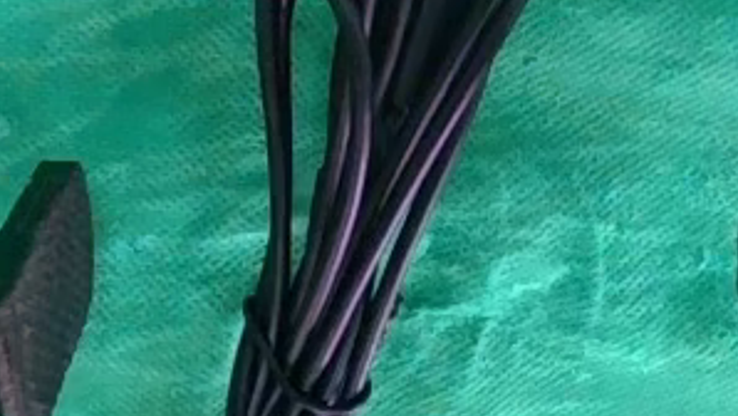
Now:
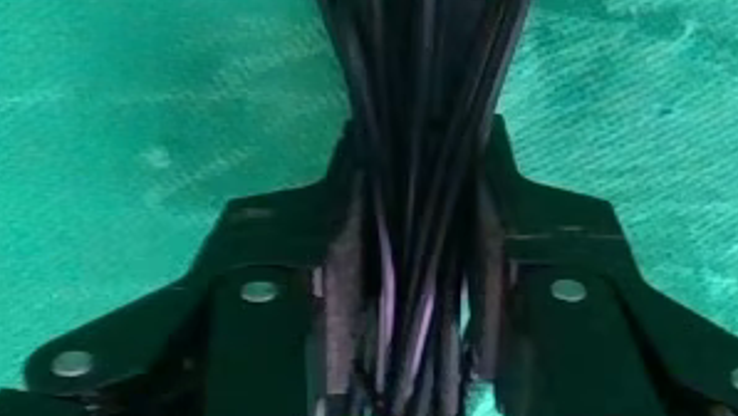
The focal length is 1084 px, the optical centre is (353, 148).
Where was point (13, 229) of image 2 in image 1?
out of view
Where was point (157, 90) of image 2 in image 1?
out of view
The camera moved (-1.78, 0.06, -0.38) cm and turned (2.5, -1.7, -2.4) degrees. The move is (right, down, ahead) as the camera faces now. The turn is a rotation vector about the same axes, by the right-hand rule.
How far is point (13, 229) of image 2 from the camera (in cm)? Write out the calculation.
Match in image 1: out of view, so can't triangulate
Depth by eye: about 16.8 cm
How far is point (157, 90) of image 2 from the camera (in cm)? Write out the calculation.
Match in image 1: out of view, so can't triangulate
Depth by eye: about 16.2 cm
